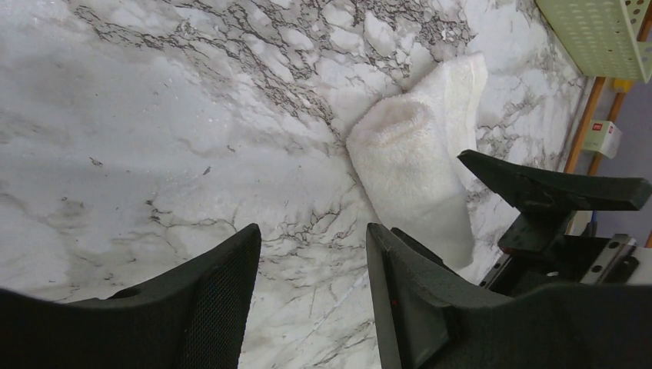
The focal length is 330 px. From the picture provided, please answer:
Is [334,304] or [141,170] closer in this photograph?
[141,170]

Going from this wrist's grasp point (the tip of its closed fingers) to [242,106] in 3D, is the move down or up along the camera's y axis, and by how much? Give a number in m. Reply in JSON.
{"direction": "up", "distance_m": 0.068}

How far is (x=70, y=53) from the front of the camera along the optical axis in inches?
5.71

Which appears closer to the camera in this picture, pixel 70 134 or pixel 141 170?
pixel 70 134

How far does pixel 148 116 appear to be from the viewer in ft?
0.563

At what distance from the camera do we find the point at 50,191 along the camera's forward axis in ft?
0.507

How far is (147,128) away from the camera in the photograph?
173 mm

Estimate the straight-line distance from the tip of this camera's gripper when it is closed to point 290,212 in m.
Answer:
0.102

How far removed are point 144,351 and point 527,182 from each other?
0.271 m

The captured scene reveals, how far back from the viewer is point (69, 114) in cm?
15.1

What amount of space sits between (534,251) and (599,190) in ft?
0.198

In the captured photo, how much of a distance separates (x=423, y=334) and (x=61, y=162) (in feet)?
0.569

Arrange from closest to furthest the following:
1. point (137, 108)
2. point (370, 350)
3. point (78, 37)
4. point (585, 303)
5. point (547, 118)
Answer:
point (585, 303)
point (78, 37)
point (137, 108)
point (370, 350)
point (547, 118)

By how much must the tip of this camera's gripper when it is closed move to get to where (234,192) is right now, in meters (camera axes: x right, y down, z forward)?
(-0.054, -0.016, 0.066)

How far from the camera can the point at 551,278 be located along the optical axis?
0.221 m

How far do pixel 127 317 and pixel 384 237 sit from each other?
8.7 cm

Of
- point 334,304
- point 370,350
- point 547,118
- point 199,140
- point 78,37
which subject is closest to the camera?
point 78,37

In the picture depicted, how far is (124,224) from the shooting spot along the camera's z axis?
179 mm

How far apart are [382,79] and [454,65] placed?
6.5cm

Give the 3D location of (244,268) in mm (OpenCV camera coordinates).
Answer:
(-31, 29, 120)

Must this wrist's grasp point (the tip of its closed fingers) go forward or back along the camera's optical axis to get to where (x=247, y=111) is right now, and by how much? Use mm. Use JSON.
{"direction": "forward", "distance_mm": 55}

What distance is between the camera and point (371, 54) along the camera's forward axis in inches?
9.98

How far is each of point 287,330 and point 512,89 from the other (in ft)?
1.260

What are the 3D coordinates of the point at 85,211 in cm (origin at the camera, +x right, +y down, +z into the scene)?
(-12.2, 1.1, 16.6)

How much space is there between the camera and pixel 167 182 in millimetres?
187

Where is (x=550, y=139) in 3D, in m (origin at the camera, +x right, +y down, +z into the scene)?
(0.367, -0.082, 0.549)

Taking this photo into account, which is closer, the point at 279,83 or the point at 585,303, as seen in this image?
the point at 585,303
